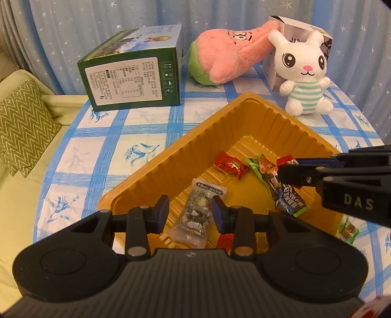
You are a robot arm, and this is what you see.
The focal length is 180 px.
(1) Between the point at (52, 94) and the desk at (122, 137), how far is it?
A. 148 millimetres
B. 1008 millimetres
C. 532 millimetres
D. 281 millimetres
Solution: B. 1008 millimetres
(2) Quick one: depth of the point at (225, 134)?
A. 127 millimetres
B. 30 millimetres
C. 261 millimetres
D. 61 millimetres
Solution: C. 261 millimetres
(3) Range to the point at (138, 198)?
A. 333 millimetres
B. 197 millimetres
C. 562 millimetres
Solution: B. 197 millimetres
